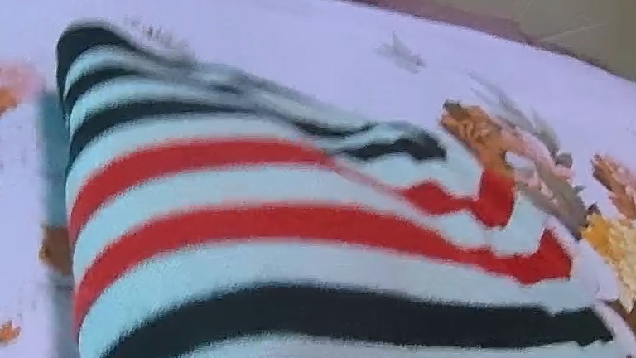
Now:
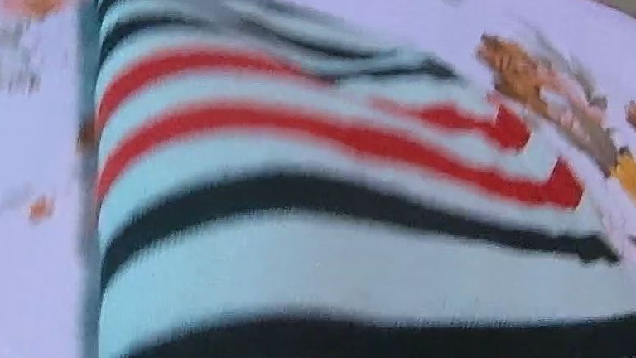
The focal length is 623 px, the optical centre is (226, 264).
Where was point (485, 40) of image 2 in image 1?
[448, 107]
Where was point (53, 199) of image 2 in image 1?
[20, 318]
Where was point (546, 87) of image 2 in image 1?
[512, 150]
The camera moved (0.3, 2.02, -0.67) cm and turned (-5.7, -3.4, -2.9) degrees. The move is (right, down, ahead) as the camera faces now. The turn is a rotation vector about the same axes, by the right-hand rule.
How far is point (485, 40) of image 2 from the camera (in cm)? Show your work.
Match in image 1: (448, 107)
Lens distortion: too large to triangulate
Depth by eye ~ 47.1 cm
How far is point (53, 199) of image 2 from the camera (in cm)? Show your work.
Match in image 1: (20, 318)
Lens distortion: too large to triangulate
Depth by eye ~ 23.8 cm
